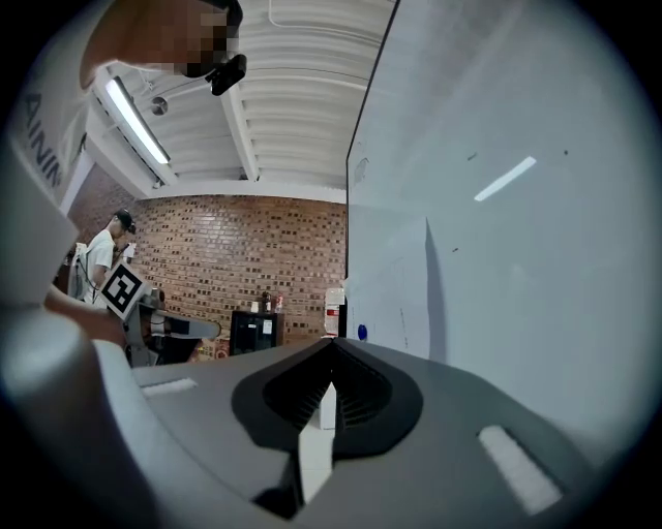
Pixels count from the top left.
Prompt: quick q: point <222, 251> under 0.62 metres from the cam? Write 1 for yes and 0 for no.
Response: 0

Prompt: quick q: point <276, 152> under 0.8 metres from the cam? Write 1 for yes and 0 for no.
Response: 0

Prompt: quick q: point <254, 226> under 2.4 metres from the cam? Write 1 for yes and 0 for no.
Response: 1

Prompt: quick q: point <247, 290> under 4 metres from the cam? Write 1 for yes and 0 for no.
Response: 1

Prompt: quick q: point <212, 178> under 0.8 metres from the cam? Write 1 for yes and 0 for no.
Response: 0

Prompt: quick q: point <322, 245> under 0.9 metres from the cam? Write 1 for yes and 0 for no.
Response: 0

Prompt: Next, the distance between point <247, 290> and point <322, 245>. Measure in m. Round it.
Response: about 0.9 metres

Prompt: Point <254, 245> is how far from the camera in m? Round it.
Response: about 1.6 metres

